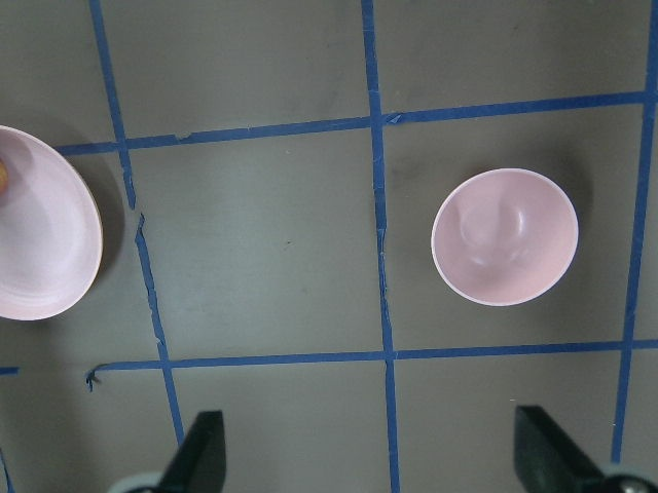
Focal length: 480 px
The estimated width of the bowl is 11.9 cm.
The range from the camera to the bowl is 44.7 cm.
